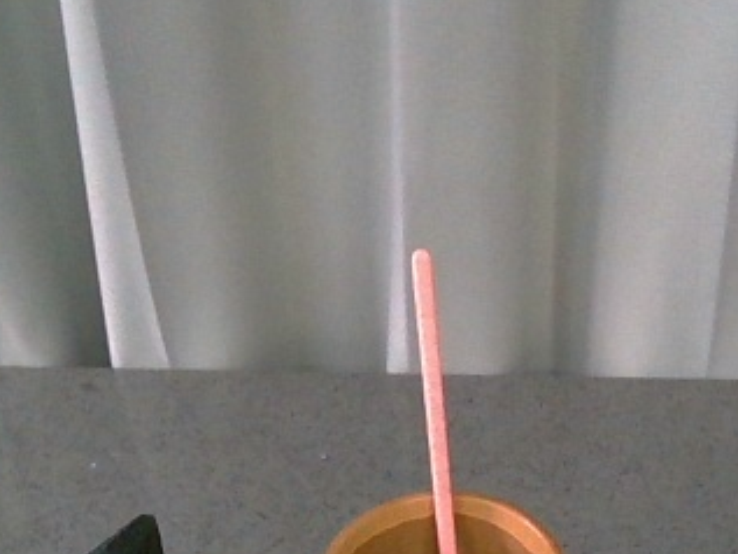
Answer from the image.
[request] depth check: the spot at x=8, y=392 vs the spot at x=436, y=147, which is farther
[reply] The spot at x=8, y=392.
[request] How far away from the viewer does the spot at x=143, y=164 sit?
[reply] Approximately 59.8 centimeters.
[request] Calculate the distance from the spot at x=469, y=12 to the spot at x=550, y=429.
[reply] Approximately 26.2 centimeters.
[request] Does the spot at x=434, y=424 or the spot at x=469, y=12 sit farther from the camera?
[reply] The spot at x=469, y=12.
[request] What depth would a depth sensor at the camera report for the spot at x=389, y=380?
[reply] Approximately 65.5 centimeters.
